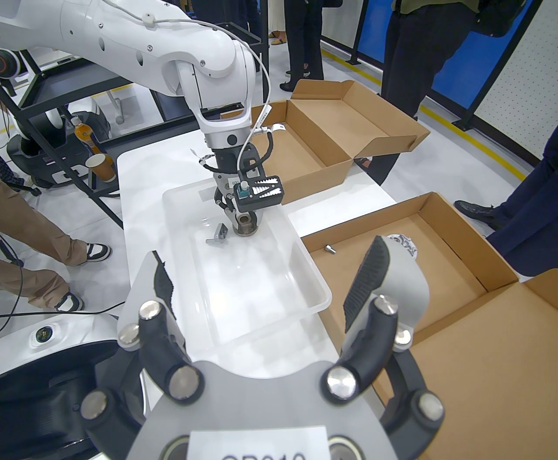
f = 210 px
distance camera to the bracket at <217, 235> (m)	0.43
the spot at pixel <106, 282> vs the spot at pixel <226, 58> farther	spot at pixel <106, 282>
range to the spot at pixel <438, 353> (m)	0.26
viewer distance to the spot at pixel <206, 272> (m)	0.40
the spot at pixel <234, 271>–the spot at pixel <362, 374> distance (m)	0.36
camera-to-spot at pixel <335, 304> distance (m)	0.37
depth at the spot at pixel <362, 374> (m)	0.06
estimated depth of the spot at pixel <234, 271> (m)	0.40
